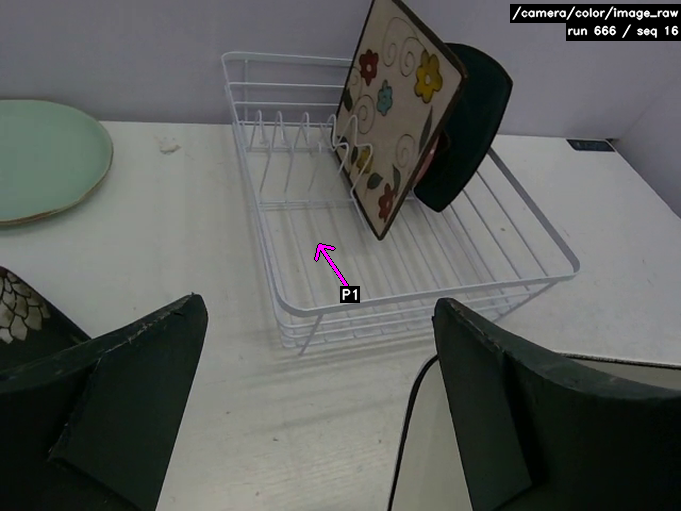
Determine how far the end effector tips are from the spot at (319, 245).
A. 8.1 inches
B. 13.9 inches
B
